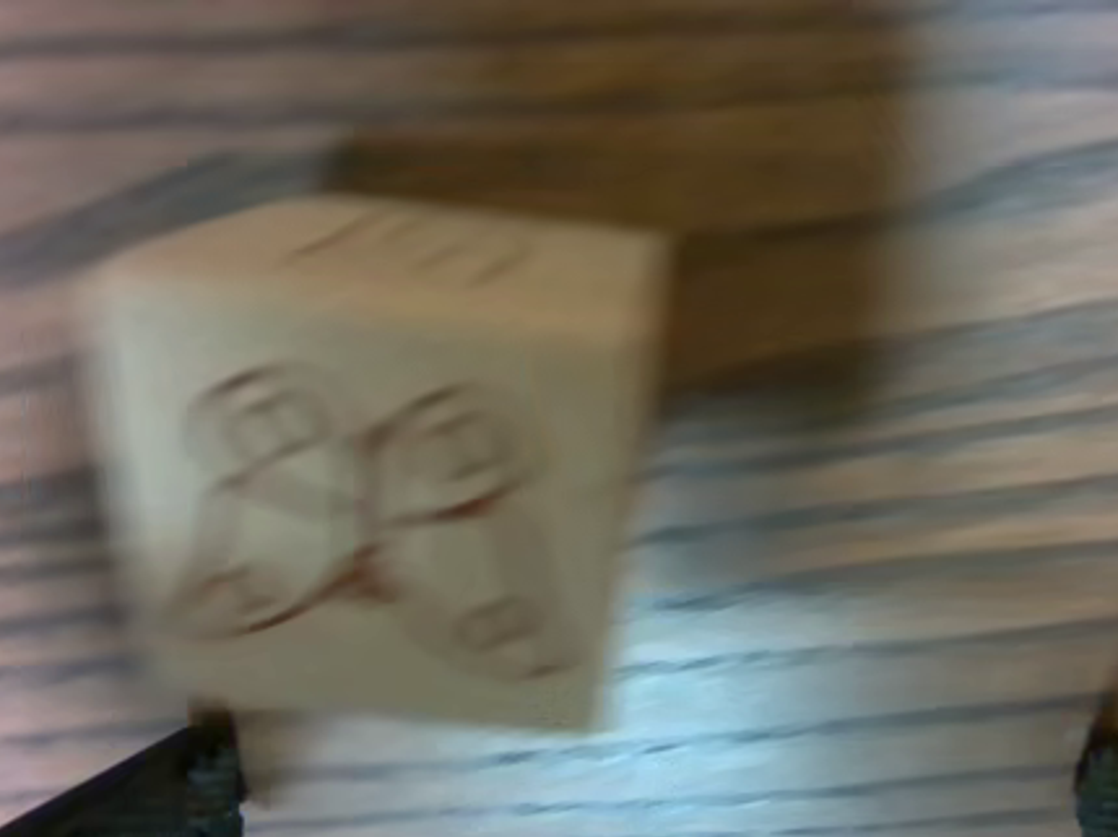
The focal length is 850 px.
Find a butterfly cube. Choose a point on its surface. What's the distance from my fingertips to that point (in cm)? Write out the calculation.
Where the fingertips would meet: at (677, 774), depth ≈ 9.5 cm
Butterfly cube: at (370, 360), depth ≈ 4.6 cm
Forward = object depth - fingertip depth = 4.6 - 9.5 = -4.9 cm
Right of the fingertips ≈ -1.7 cm
Down from the fingertips ≈ -4.1 cm
Distance = sqrt(forward^2 + right^2 + down^2) = sqrt((-4.9)^2 + (-1.7)^2 + (-4.1)^2) = 6.6 cm
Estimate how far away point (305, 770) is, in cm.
9.8
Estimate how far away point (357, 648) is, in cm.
5.4
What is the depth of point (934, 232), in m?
0.07
